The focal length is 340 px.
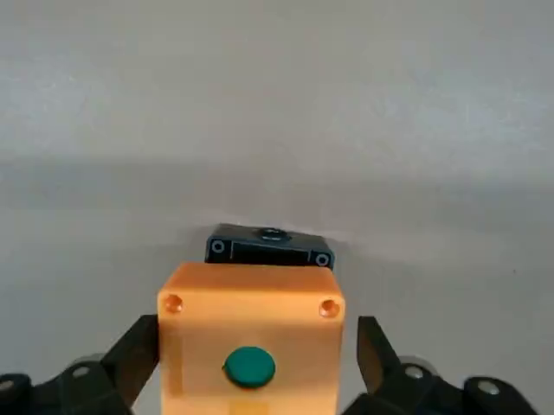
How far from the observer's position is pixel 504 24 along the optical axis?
0.195 metres

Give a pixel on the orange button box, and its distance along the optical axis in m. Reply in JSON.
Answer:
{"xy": [252, 341], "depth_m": 0.134}

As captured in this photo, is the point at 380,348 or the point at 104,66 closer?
the point at 380,348

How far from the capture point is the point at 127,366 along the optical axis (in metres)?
0.111

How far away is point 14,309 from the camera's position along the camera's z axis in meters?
0.219

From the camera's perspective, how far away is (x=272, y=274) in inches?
6.04

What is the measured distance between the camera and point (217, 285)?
0.451ft

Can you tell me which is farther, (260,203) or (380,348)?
(260,203)

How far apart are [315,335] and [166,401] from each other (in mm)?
67

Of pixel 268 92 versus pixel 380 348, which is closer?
pixel 380 348

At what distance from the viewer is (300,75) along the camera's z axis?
19.8cm

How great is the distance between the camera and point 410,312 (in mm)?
226

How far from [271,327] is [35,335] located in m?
0.187

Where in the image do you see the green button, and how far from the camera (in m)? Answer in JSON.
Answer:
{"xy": [250, 367], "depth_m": 0.135}

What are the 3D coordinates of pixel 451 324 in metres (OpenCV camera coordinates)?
(0.118, 0.077, 0.228)

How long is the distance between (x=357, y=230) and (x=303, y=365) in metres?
0.102

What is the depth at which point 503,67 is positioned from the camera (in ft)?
0.653

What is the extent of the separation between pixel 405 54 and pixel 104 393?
215 millimetres

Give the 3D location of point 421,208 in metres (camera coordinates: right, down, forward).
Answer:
(0.091, -0.002, 0.213)
